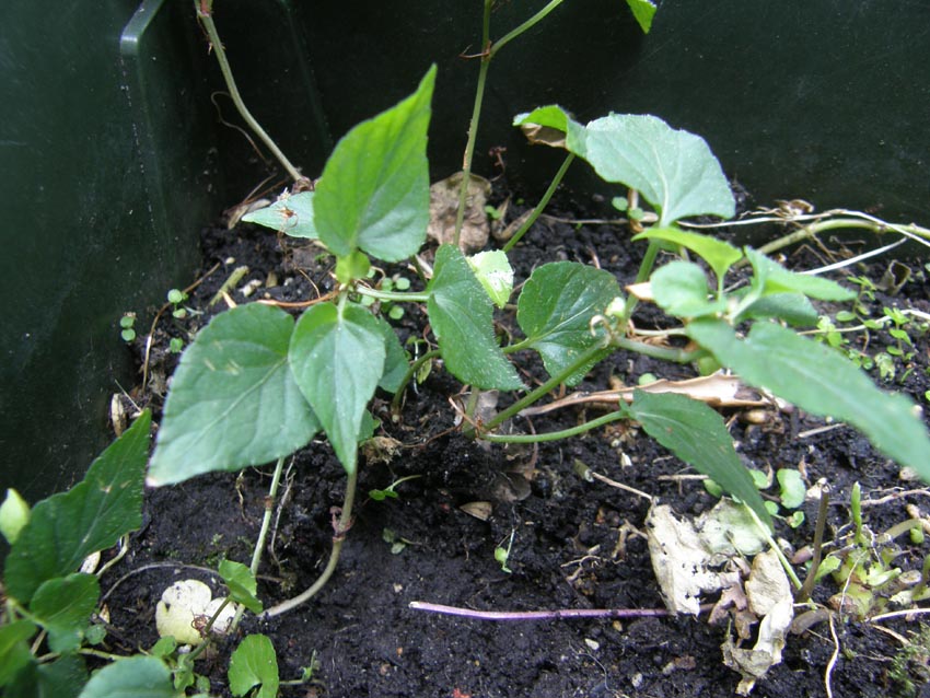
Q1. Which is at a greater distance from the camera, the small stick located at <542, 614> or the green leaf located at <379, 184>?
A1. The small stick.

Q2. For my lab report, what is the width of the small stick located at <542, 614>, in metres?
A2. 0.002 m.

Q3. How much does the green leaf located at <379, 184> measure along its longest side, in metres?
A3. 0.045 m.

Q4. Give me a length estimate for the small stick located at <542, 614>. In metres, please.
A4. 0.083 m.

